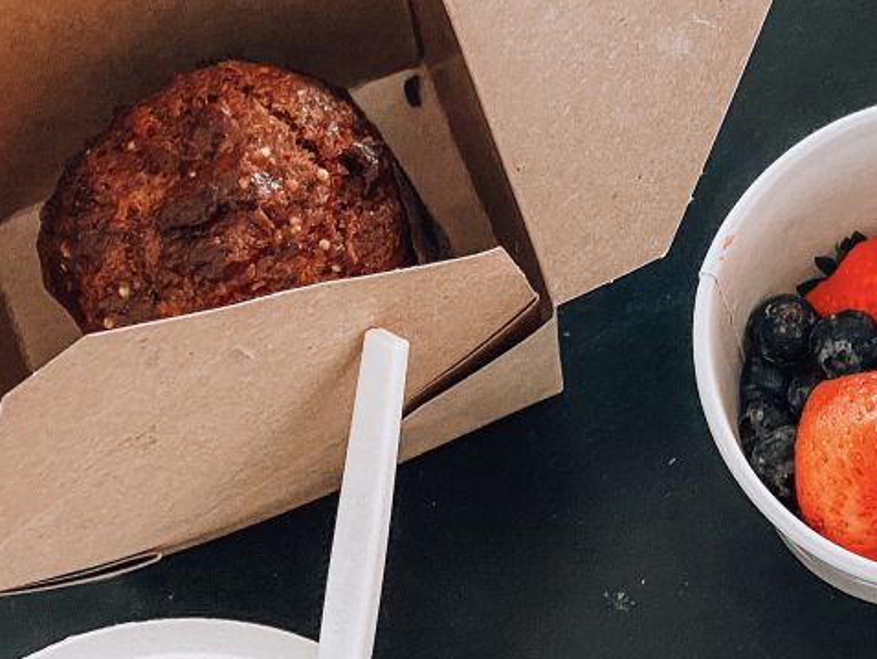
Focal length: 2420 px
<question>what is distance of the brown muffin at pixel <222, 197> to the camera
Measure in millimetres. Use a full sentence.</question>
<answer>The camera is separated from the brown muffin at pixel <222, 197> by 489 mm.</answer>
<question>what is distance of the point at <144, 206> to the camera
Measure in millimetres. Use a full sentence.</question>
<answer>The camera is separated from the point at <144, 206> by 495 mm.</answer>
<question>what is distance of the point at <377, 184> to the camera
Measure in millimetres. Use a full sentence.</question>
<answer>The camera is separated from the point at <377, 184> by 510 mm.</answer>
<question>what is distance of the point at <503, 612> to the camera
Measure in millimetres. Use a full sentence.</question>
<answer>The camera is separated from the point at <503, 612> by 534 mm.</answer>
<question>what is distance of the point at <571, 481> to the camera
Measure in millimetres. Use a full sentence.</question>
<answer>The camera is separated from the point at <571, 481> by 538 mm.</answer>
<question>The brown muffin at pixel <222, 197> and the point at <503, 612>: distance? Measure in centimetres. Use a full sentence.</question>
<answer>The real-world distance between the brown muffin at pixel <222, 197> and the point at <503, 612> is approximately 11 cm.</answer>
